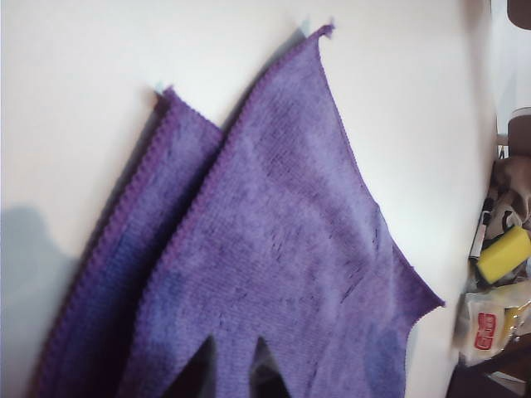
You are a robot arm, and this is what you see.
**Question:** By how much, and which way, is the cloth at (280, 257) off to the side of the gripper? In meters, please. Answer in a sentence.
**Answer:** To be in line with the cloth at (280, 257), the fingertips should slide 0.012 m right.

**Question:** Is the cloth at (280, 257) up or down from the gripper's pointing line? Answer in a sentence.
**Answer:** For pointing at the cloth at (280, 257), the required vertical shift in the end effector's frame is down.

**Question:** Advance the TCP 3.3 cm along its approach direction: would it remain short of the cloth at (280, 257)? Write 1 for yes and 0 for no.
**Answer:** 1

